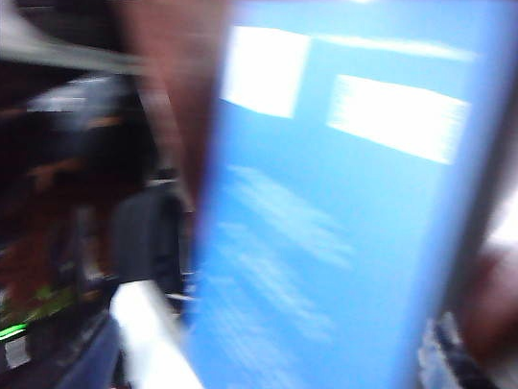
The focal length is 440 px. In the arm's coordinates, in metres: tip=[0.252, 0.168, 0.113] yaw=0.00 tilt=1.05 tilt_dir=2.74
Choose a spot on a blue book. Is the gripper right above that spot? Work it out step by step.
Blue book: pixel (351, 216)
Going straight down, the gripper lands at: (407, 302)
Error right in the image ≈ -0.030 m
Error up in the image ≈ 0.020 m
Image right, in the arm's axes = (cos(yaw), sin(yaw)) = (cos(0.00), sin(0.00)) = (1.000, 0.000)
Image up, in the arm's axes = (-sin(yaw), cos(yaw)) = (0.000, 1.000)
Move = error right · image right + error up · image up = -0.030 · (1.000, 0.000) + 0.020 · (0.000, 1.000) = (-0.030, 0.020) m
New position = tip + move = (0.252, 0.168) + (-0.030, 0.020) = (0.222, 0.188) m
Distance to move = √((-0.030)² + 0.020²) = 0.036 m
Lined up (within 0.02 m)? 0.036 ≥ 0.02, so no
